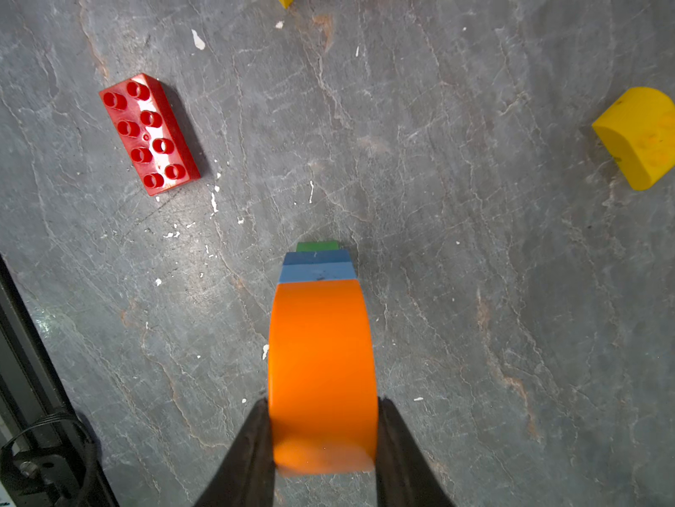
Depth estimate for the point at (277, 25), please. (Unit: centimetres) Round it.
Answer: 18 centimetres
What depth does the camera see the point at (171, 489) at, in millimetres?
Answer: 285 millimetres
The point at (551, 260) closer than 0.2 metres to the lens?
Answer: no
